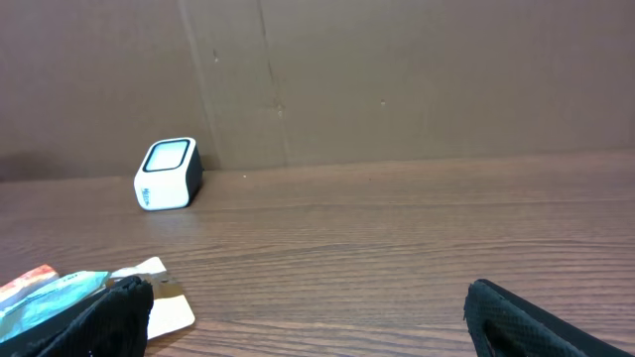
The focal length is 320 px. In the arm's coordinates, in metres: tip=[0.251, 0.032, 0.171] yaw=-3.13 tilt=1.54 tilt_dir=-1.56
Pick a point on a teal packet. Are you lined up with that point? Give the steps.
Teal packet: at (56, 297)
Going straight down, the gripper lands: below the image
Error right in the image ~ -0.271 m
Error up in the image ~ 0.155 m
Image right, in the arm's axes = (cos(yaw), sin(yaw)) = (cos(-3.13), sin(-3.13)) = (-1.000, -0.012)
Image up, in the arm's axes = (-sin(yaw), cos(yaw)) = (0.012, -1.000)
Move = error right * image right + error up * image up = -0.271 * (-1.000, -0.012) + 0.155 * (0.012, -1.000) = (0.273, -0.152) m
New position = tip + move = (0.251, 0.032) + (0.273, -0.152) = (0.524, -0.120) m
Distance to move = sqrt(0.273**2 + (-0.152)**2) = 0.312 m
Lined up (within 0.02 m)? 0.312 >= 0.02, so no
